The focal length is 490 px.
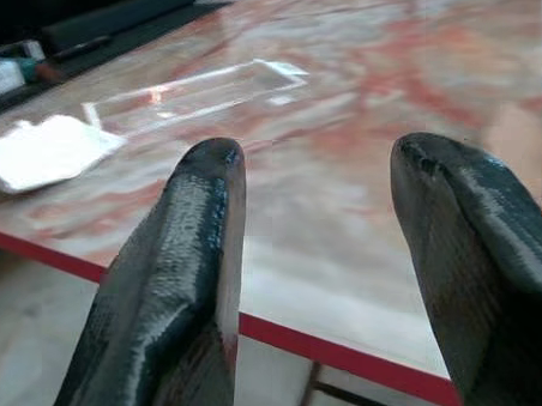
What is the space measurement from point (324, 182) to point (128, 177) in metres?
0.149

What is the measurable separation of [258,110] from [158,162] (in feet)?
0.341

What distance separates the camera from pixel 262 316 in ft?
0.737

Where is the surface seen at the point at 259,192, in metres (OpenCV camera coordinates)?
(-0.008, -0.007, 0.312)

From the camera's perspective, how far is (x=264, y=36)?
639 mm

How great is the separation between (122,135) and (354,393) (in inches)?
24.07

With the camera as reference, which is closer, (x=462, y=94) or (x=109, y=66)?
(x=462, y=94)

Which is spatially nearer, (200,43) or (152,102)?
(152,102)

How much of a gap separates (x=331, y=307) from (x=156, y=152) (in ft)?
0.727

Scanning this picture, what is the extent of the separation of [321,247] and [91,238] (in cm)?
14.4

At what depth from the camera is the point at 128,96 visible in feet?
1.692

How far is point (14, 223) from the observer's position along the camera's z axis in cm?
33.0

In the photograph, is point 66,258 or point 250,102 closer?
point 66,258

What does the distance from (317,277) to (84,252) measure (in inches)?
5.61

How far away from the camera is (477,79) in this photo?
406 millimetres

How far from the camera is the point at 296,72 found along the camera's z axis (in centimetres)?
48.7

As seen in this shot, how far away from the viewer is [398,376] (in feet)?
0.637

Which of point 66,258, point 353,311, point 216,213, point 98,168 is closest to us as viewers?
point 216,213

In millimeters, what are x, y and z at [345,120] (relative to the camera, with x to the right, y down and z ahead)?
(58, -65, 379)

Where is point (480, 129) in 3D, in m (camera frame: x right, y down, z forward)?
(0.144, -0.050, 0.333)

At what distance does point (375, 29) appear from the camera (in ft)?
1.899

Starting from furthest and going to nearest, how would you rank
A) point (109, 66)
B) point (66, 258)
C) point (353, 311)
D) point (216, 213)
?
1. point (109, 66)
2. point (66, 258)
3. point (353, 311)
4. point (216, 213)

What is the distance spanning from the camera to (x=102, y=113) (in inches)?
18.69
